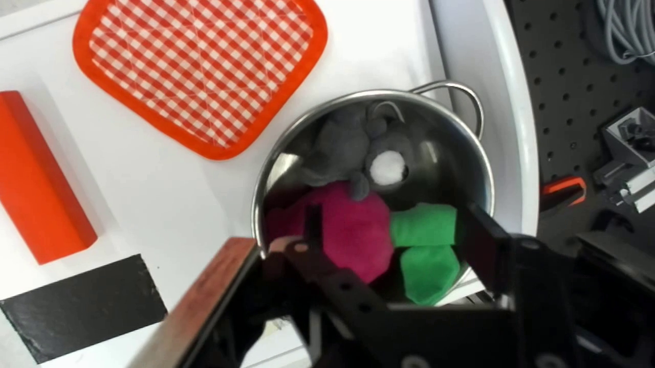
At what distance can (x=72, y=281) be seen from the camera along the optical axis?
0.764 feet

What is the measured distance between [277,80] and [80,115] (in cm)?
11.1

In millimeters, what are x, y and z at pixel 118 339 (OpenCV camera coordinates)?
(-137, 103, 248)

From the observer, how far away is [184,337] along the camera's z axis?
83mm

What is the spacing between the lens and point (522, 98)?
7.13 inches

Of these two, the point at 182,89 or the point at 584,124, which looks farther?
the point at 584,124

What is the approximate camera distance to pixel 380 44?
22.3 centimetres

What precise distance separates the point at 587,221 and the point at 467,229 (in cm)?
36.1

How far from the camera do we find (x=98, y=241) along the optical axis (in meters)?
0.229

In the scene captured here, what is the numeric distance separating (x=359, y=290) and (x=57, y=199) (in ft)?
0.637

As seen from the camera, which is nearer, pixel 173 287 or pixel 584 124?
pixel 173 287

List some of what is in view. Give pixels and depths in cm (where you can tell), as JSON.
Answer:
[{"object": "red checked pot holder", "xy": [204, 66], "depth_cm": 21.1}, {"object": "orange-red block", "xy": [40, 178], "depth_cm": 20.2}, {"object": "plush toy", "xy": [357, 224]}]

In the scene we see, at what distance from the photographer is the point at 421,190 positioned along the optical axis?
23.1 centimetres

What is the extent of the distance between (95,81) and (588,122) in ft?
1.420

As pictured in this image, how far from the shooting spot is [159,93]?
21.0cm

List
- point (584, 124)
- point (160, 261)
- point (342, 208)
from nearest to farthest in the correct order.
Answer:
point (342, 208) → point (160, 261) → point (584, 124)

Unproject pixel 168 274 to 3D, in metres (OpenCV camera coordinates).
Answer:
(-0.102, 0.058, 0.241)

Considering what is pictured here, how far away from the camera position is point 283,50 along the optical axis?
8.45 inches
